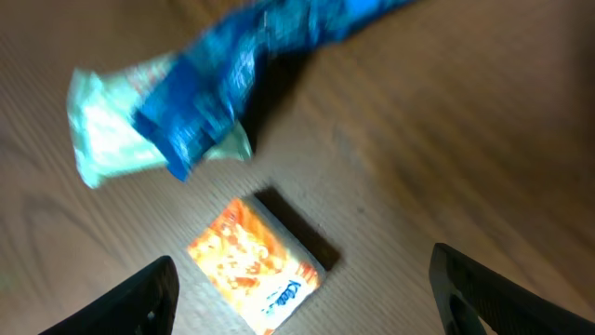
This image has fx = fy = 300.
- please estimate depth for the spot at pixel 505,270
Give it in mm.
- Relative to the camera, the spot at pixel 505,270 sits at a depth of 167 mm.
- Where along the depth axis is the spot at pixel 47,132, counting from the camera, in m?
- The spot at pixel 47,132 lies at roughly 0.263 m from the camera.
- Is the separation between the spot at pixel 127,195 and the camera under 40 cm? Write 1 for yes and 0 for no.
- 1
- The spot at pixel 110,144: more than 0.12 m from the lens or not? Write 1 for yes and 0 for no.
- 1
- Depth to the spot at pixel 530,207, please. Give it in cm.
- The spot at pixel 530,207 lies at roughly 16.5 cm from the camera.
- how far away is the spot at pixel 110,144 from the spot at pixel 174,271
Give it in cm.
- The real-world distance between the spot at pixel 174,271 and the spot at pixel 110,144 is approximately 14.6 cm.
